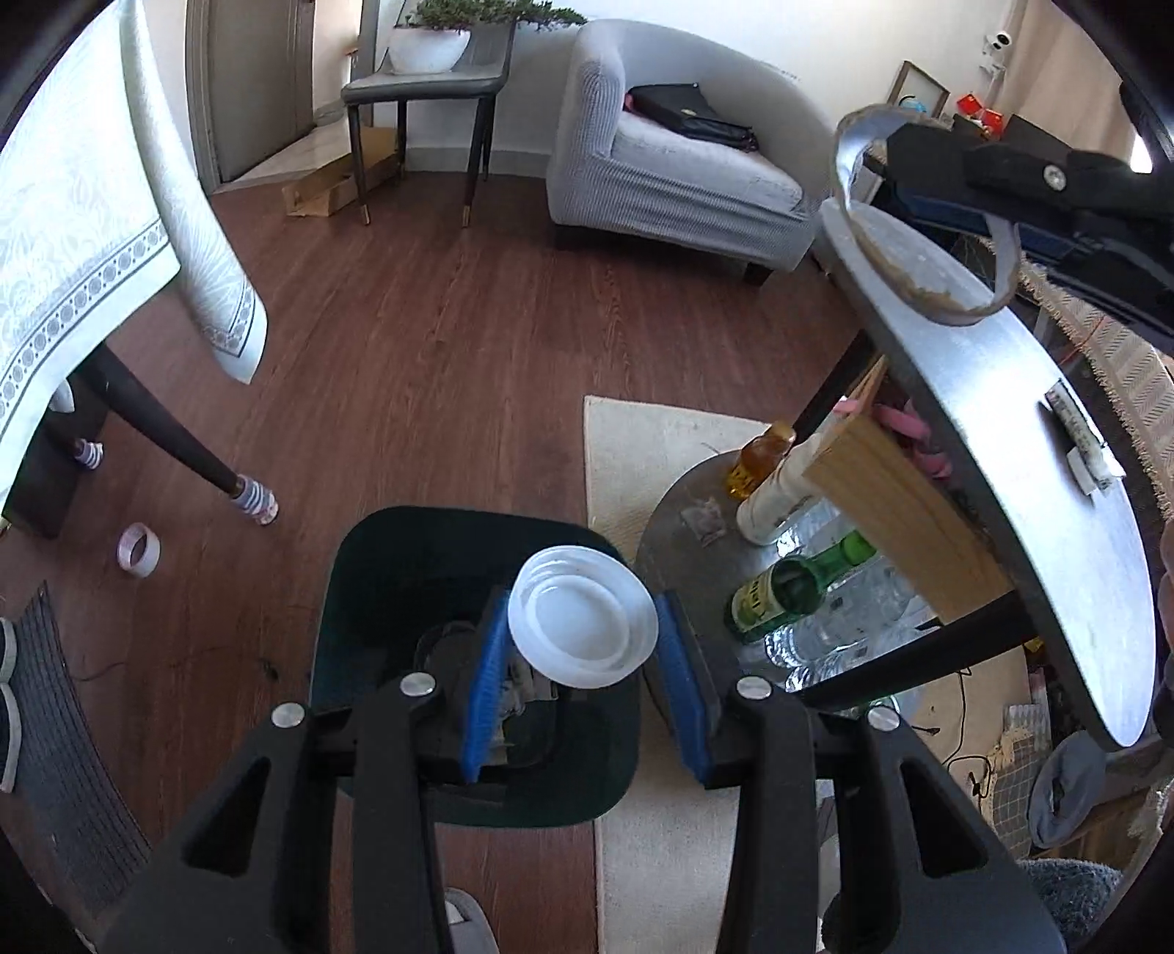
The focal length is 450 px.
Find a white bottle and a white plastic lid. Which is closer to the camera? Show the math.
White bottle: at (775, 496), depth ≈ 47.0 cm
White plastic lid: at (584, 618), depth ≈ 10.8 cm
Comparison: 10.8 < 47.0
Closer to the camera: white plastic lid
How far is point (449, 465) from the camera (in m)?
0.67
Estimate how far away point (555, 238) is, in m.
1.09
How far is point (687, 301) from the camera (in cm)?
103.5
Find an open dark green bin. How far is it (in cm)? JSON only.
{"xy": [367, 588], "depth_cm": 34.7}
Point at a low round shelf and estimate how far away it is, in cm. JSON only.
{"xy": [683, 500], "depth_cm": 55.1}
